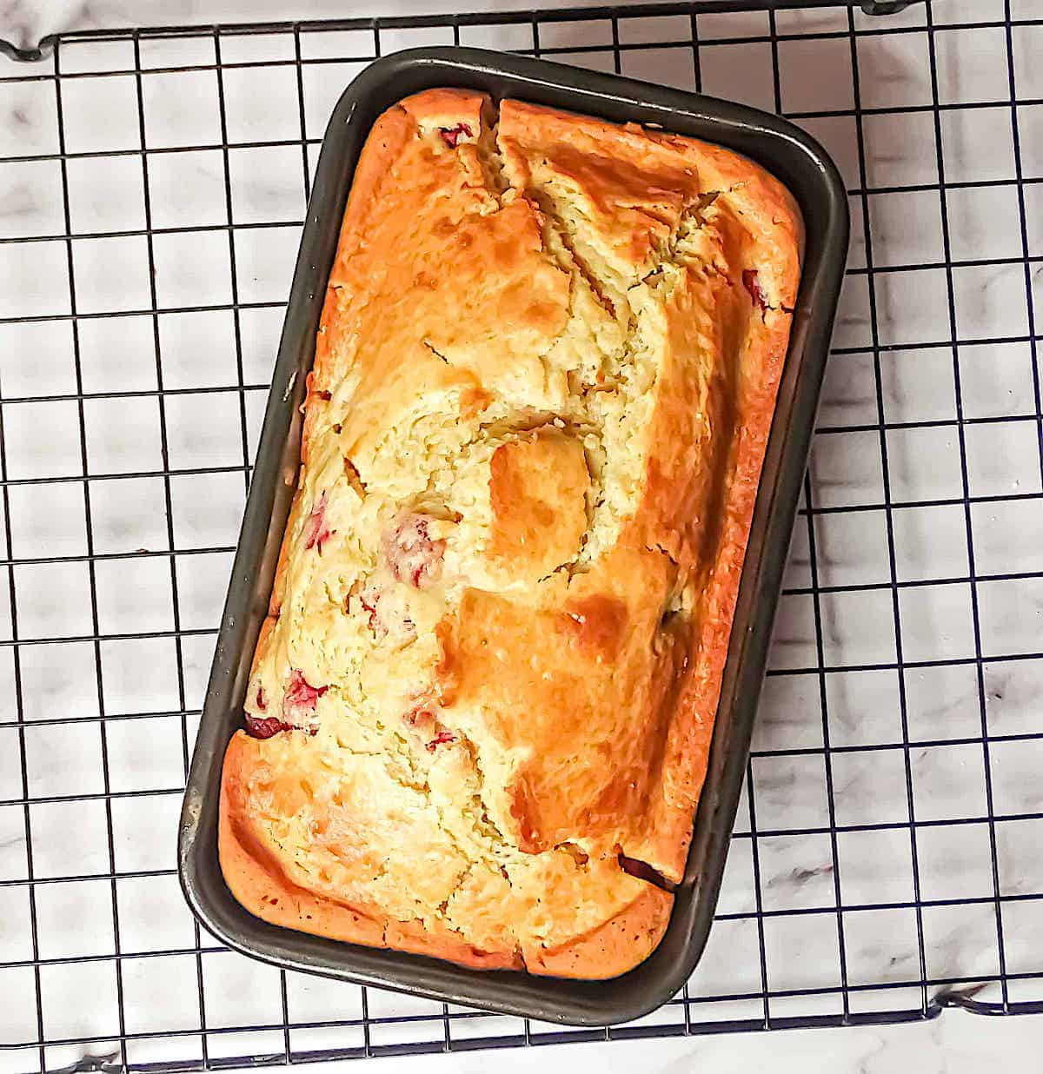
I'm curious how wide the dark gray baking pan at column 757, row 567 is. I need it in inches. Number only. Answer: 5.4
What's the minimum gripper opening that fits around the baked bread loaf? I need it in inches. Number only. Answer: 4.4
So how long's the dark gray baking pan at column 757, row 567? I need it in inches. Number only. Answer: 9.4
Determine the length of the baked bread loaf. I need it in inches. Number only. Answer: 8.3
